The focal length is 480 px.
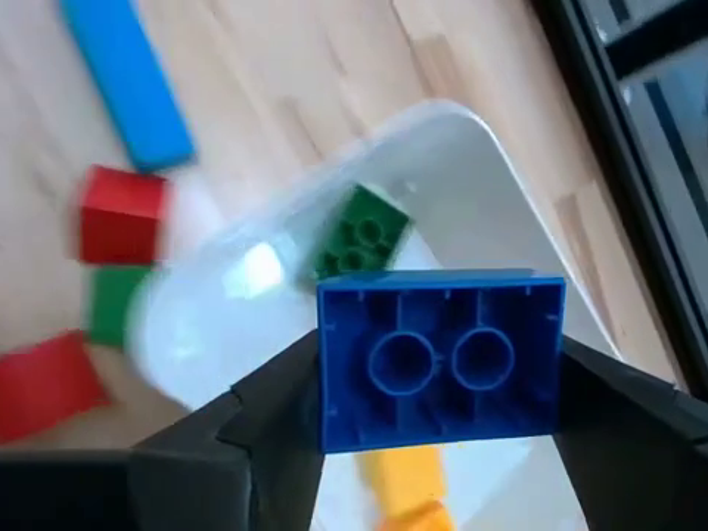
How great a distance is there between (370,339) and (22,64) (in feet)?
0.65

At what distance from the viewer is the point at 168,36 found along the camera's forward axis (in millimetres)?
218

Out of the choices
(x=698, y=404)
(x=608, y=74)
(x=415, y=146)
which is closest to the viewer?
(x=698, y=404)

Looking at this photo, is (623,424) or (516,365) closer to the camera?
(623,424)

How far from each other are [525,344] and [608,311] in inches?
9.54

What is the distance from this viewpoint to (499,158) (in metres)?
0.18

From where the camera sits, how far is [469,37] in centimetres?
27.2

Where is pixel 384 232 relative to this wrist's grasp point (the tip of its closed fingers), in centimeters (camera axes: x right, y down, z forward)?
(-0.6, -3.4, 10.4)

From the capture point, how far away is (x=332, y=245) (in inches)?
8.26

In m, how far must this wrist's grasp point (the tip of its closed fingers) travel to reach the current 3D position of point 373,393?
0.02

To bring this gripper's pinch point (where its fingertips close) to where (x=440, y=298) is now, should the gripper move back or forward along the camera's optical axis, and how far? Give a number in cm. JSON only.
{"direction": "back", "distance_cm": 1.9}

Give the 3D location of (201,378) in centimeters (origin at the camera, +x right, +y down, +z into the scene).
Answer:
(-6.3, 4.7, 20.6)

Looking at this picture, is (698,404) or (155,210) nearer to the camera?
(698,404)

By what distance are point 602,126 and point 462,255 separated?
0.497 feet

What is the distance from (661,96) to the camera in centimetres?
161.5

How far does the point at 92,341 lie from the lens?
0.20 meters

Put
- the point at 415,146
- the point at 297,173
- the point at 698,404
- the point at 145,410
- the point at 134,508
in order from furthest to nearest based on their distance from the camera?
the point at 297,173, the point at 145,410, the point at 415,146, the point at 698,404, the point at 134,508

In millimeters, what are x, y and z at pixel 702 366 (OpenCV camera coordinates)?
(237, 69, 304)

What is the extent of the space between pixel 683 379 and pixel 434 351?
12.39 inches

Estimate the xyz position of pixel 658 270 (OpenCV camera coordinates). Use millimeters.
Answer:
(203, 3, 302)

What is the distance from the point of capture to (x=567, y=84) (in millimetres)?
295

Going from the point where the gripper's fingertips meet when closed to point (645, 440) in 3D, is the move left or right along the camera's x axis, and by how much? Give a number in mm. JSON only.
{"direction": "right", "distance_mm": 21}

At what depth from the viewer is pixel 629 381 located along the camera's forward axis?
0.07m

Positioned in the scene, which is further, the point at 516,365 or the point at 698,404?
the point at 516,365

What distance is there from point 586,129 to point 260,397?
0.977 feet

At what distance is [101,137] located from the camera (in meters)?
0.21
